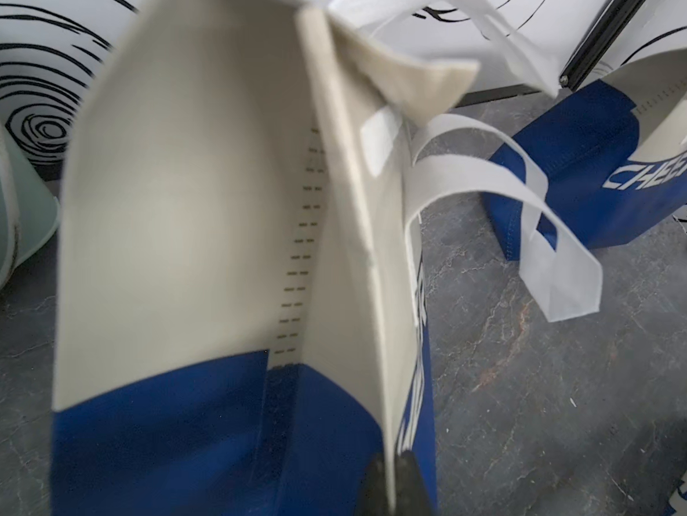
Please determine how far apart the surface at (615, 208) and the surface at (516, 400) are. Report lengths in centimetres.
19.6 cm
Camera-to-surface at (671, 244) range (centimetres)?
50.2 cm
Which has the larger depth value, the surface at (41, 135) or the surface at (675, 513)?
The surface at (41, 135)
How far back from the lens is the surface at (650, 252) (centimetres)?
48.7 cm
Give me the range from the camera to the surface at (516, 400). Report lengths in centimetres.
36.9 cm
